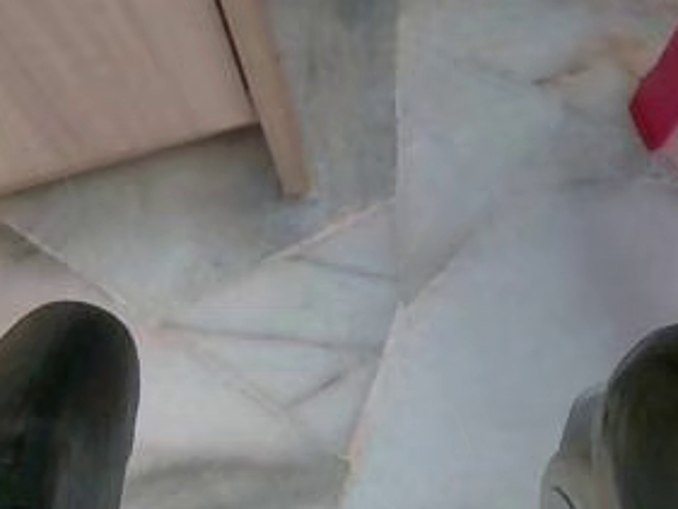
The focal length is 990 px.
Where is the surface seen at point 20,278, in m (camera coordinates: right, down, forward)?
(-0.212, 0.016, 0.644)

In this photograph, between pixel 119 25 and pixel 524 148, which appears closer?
pixel 119 25

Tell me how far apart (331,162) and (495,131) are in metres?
0.109

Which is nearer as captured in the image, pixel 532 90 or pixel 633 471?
pixel 633 471

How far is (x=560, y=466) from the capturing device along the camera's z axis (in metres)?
0.242

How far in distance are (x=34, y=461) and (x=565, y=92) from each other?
628 millimetres

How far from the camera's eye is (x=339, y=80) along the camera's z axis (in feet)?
2.243

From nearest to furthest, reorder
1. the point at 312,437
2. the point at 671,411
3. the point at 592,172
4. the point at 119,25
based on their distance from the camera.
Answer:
the point at 671,411
the point at 119,25
the point at 312,437
the point at 592,172

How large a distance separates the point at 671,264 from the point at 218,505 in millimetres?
308

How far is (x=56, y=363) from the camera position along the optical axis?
85mm

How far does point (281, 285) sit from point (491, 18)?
24.2cm

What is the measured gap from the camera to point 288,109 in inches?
22.43

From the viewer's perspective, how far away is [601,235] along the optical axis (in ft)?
2.013

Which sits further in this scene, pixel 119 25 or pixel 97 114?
pixel 97 114

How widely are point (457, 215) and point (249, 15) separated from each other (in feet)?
0.697

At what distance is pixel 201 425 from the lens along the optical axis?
0.589 metres

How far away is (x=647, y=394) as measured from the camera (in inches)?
3.75

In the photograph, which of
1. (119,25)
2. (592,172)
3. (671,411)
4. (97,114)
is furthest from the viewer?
(592,172)

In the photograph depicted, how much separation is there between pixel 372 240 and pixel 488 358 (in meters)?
0.107

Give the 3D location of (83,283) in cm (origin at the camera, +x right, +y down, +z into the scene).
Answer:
(-16.8, 1.9, 63.9)

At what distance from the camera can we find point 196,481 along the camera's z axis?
1.887ft

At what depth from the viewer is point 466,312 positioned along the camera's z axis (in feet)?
1.972

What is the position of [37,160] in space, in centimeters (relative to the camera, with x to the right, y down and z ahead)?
(-16.9, -5.2, 54.7)
